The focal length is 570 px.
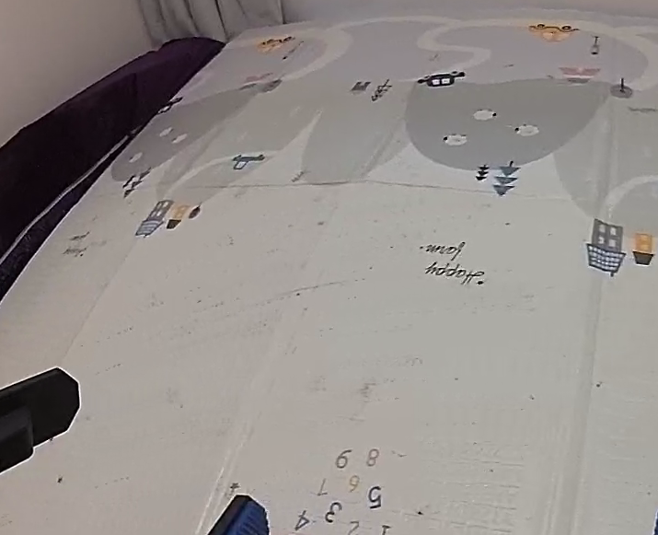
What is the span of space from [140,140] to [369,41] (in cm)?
65.6

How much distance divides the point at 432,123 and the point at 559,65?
1.180 ft

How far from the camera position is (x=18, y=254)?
122.2 centimetres

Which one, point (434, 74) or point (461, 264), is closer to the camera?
point (461, 264)

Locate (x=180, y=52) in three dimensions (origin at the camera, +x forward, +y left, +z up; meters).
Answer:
(1.640, 0.484, 0.667)

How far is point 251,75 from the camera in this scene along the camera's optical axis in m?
1.503

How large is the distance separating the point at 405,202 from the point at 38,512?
0.747m

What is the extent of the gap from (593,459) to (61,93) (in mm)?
1694

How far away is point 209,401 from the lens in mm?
748

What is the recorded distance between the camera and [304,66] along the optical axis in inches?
56.52

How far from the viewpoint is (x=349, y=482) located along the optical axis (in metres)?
0.608

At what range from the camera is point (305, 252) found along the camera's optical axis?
89.1 cm

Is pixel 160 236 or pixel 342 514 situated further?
pixel 160 236

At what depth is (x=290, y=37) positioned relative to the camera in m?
1.652

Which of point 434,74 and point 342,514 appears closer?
point 342,514

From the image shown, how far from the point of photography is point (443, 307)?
74.2cm

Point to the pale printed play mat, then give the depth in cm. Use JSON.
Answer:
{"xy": [463, 317], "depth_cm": 71.9}

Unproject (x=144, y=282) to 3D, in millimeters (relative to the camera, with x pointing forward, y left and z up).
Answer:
(974, 332, -17)
